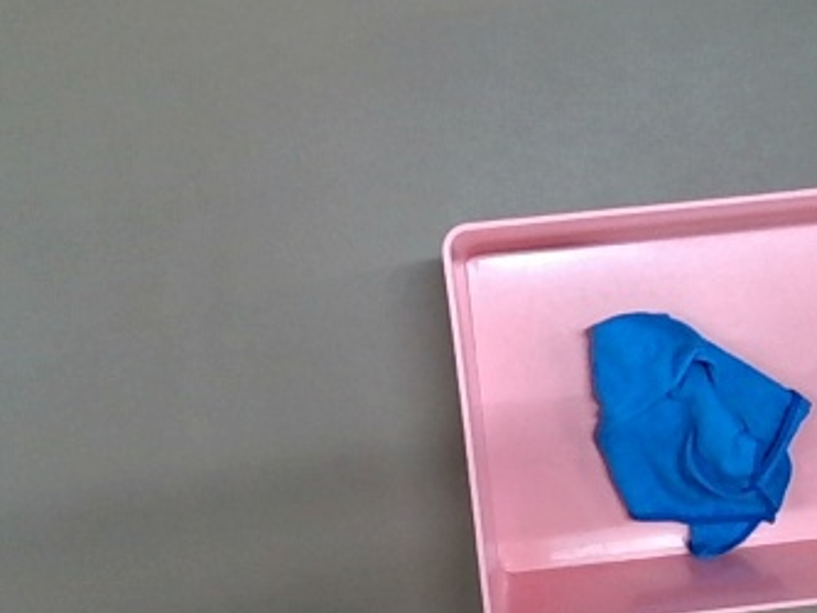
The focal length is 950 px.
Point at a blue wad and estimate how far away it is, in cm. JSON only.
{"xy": [695, 437], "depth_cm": 62.1}
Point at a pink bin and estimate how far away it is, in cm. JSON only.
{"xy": [474, 445], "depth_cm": 58.7}
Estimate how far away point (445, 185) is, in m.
0.60
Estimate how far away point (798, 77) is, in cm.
59.6
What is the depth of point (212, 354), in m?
0.62
